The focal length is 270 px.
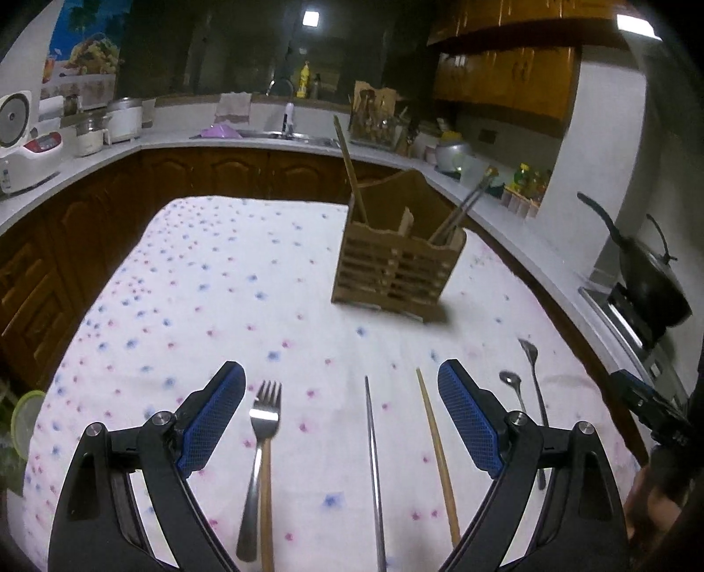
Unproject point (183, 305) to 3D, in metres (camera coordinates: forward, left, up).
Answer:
(0.299, 0.193, -0.020)

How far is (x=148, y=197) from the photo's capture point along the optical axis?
113.3cm

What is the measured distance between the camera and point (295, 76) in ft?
4.609

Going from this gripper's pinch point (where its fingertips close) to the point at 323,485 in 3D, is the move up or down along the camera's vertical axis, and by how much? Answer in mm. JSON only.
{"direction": "down", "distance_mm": 122}

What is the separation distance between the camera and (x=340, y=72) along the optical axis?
4.673 ft

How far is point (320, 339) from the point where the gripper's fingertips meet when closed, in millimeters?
178

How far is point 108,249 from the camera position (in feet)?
2.920

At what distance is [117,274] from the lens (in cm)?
30.6

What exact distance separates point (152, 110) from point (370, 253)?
196.2cm

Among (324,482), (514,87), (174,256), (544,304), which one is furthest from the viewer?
(514,87)

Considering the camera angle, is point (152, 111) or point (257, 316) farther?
point (152, 111)

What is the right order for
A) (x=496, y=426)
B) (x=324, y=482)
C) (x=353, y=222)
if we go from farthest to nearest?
(x=353, y=222)
(x=324, y=482)
(x=496, y=426)

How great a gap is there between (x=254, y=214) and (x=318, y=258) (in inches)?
7.56

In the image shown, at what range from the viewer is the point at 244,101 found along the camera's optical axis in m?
1.341

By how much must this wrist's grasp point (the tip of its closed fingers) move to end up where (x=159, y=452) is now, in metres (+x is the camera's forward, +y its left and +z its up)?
(-0.079, 0.048, -0.009)

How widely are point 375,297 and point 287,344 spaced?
134 mm

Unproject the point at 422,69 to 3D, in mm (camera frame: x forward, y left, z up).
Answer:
(1421, -603, 1594)

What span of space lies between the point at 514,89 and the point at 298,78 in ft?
4.348

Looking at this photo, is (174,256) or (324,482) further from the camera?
(174,256)

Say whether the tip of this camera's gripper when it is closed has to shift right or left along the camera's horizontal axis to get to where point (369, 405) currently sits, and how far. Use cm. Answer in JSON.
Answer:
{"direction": "right", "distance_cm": 3.1}

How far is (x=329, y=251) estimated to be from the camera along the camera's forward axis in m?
0.465

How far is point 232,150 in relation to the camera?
1091 mm

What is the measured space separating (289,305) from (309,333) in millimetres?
51

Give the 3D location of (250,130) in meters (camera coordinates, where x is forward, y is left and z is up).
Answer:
(1.440, 0.559, 0.997)

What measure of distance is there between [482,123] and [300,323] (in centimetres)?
184.8

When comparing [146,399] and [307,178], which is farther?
[307,178]

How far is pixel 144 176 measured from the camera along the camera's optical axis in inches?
41.68
